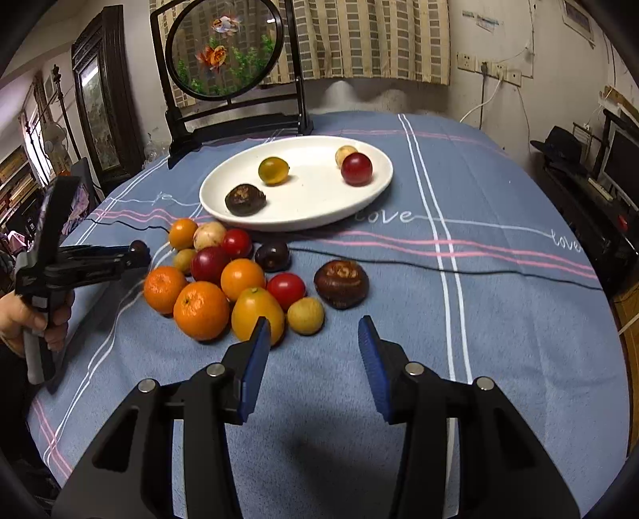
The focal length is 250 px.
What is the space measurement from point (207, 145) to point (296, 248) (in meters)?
0.52

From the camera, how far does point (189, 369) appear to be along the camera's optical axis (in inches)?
6.15

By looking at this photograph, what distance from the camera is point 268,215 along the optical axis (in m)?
0.28

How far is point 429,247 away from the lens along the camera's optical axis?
212 millimetres

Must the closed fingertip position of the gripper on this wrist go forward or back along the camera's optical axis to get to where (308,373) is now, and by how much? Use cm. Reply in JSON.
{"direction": "forward", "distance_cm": 2.2}

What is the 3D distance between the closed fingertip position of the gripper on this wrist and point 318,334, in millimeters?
46

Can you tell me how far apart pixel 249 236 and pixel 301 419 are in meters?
0.17

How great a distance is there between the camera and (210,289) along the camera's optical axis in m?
0.17

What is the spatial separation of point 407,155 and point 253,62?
15.14 inches

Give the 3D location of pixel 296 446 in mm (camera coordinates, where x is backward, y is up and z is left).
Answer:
(-115, -111, 12)

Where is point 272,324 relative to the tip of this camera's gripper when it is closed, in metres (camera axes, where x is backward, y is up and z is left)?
(-0.025, -0.005, 0.029)

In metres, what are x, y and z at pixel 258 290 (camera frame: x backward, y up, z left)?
(-0.165, -0.020, 0.040)

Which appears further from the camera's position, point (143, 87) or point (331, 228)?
point (143, 87)

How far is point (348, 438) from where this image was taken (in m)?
0.12

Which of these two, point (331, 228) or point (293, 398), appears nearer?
point (293, 398)

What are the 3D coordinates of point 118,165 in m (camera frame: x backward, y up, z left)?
(-1.180, 0.652, 1.361)

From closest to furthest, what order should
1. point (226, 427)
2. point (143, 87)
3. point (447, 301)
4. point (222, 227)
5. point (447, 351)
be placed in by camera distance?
point (226, 427) → point (447, 351) → point (447, 301) → point (222, 227) → point (143, 87)

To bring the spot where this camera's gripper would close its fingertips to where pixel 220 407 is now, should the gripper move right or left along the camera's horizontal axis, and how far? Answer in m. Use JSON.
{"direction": "left", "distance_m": 0.030}

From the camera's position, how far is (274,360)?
16.0 cm

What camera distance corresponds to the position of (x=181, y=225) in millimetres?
250

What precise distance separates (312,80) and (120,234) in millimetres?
1033

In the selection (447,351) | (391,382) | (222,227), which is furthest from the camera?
(222,227)

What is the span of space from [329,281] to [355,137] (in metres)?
0.37

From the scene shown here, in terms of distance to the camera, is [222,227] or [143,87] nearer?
[222,227]

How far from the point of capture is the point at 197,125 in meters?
1.16

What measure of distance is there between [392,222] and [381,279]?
0.251 feet

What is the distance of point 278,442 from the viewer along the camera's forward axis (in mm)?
117
